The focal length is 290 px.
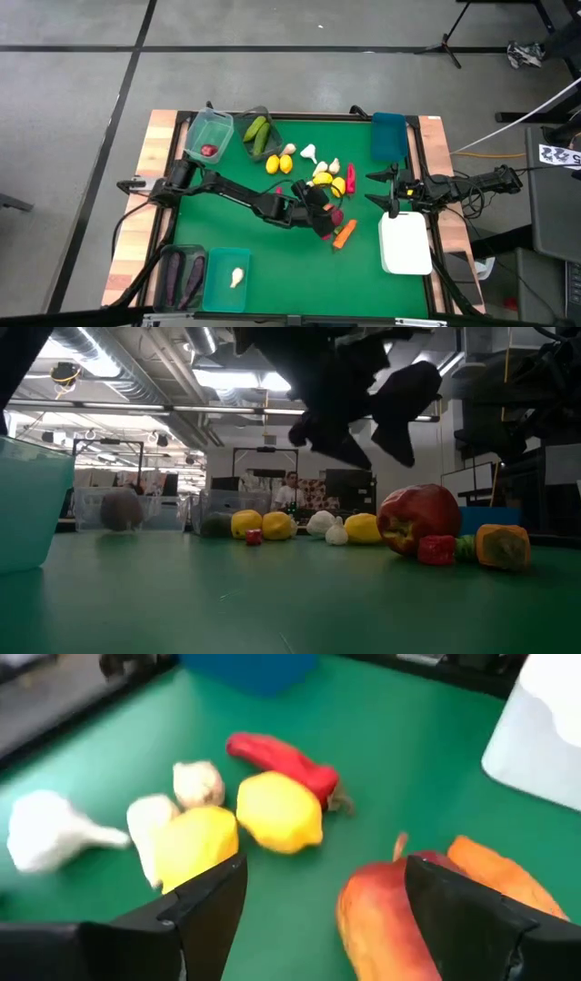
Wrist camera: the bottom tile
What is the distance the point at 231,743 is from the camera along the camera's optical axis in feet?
0.913

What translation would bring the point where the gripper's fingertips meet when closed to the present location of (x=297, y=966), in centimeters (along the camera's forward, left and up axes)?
(7.4, 0.7, -7.3)

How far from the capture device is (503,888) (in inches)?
6.80

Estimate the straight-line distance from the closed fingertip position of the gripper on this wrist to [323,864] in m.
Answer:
0.117

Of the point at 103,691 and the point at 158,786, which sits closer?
the point at 158,786

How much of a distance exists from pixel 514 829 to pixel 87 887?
1.109 feet

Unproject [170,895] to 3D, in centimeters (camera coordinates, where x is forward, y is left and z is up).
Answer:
(7.3, 3.1, -1.9)

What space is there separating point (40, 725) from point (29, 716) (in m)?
0.036

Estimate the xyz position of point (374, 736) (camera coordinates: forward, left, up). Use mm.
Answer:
(309, -86, 88)

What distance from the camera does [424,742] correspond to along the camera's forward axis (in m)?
0.298

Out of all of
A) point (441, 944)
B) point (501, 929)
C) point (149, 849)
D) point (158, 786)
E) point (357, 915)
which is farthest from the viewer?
point (158, 786)

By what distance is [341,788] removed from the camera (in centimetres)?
24.9

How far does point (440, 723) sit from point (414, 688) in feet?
0.226

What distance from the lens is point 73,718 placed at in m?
0.348

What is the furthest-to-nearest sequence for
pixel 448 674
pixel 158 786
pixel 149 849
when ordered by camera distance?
pixel 448 674
pixel 158 786
pixel 149 849

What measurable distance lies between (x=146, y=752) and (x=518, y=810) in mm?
359

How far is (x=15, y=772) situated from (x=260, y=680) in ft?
0.919

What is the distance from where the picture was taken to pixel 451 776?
0.886ft

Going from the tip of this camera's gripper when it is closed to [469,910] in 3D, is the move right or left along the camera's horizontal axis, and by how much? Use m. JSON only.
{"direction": "right", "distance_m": 0.034}

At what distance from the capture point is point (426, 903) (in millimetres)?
91

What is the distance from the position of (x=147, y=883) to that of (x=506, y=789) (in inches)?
12.22

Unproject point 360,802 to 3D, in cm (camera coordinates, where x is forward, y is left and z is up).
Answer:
(25.8, -5.9, 1.5)

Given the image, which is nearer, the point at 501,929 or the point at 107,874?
the point at 501,929

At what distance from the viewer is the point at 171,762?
302mm

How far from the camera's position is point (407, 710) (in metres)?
0.330

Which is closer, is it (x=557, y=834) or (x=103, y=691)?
(x=557, y=834)

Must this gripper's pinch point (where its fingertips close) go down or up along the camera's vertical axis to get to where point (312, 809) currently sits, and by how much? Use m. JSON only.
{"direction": "up", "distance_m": 0.026}
